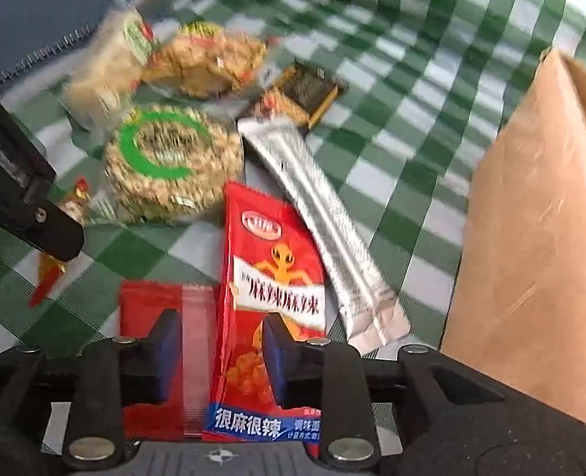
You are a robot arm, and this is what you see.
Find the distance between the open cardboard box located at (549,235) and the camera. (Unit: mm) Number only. 166
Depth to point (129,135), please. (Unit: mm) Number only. 236
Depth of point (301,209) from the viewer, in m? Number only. 0.25
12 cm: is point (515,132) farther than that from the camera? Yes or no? yes
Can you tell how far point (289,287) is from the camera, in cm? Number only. 22
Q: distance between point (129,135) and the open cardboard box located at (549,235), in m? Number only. 0.22
